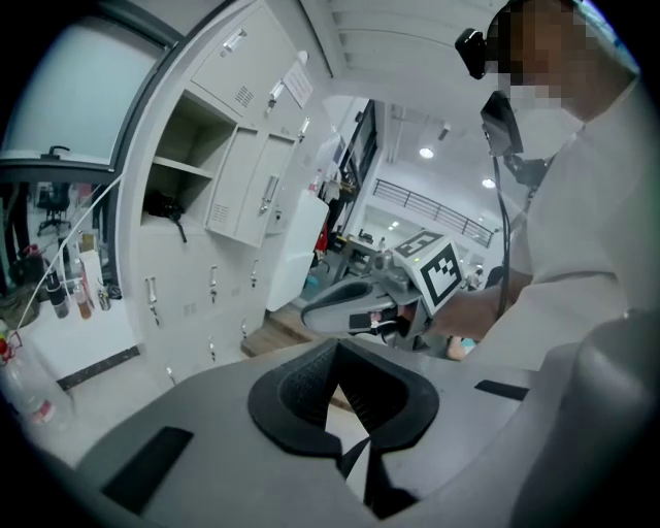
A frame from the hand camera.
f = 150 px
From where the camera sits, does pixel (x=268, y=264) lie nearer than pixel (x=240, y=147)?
no
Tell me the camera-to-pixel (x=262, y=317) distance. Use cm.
Pixel (x=262, y=317) is at a depth of 120.6 centimeters.
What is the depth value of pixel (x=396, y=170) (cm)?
The distance from the camera to pixel (x=396, y=170) is 497.9 centimeters.
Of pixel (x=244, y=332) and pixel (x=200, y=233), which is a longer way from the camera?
As for pixel (x=244, y=332) and pixel (x=200, y=233), the farther away is pixel (x=244, y=332).
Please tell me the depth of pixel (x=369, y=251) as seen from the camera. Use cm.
Pixel (x=369, y=251) sits 182.6 centimeters from the camera.
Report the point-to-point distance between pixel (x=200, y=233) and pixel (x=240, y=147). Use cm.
The actual distance between pixel (x=200, y=233) and pixel (x=240, y=147) is close to 35.4 centimeters.
